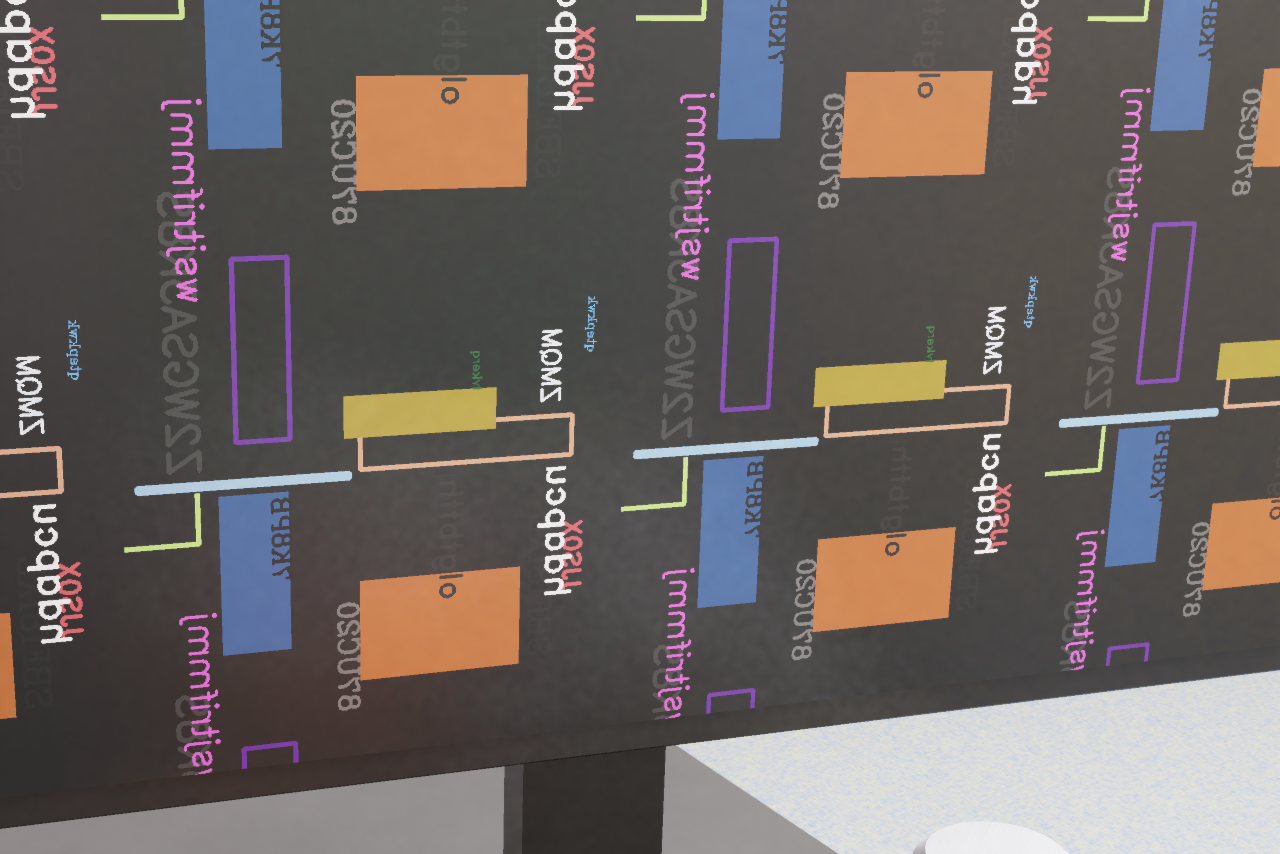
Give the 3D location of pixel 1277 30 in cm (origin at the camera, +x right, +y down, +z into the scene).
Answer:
(23.3, -14.5, 73.5)

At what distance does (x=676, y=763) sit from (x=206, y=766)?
354 mm

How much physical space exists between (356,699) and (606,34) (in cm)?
24.0

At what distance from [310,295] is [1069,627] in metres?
0.327

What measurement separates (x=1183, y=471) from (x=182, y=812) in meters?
0.472

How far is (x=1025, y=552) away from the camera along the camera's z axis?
0.762 metres

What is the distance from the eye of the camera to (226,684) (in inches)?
26.39

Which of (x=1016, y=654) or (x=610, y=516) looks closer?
(x=610, y=516)

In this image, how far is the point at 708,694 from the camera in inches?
28.88

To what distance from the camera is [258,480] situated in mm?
654

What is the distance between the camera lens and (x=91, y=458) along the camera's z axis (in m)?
0.634

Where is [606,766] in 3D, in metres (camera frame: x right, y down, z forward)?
(-0.012, 0.125, 0.739)

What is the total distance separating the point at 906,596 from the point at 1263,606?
0.163 metres

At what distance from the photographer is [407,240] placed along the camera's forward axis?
648 millimetres

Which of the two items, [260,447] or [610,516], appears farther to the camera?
[610,516]

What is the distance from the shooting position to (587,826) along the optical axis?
2.441ft

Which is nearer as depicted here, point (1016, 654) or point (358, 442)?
point (358, 442)

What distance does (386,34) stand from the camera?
0.627m

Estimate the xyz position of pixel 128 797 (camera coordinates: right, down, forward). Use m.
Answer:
(-0.171, 0.124, 0.671)

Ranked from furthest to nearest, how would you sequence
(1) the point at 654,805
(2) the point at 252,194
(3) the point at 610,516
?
(1) the point at 654,805, (3) the point at 610,516, (2) the point at 252,194

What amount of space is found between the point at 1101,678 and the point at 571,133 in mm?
314

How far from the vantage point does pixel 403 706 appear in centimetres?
69.4

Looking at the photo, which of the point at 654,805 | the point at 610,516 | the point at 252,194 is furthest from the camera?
the point at 654,805
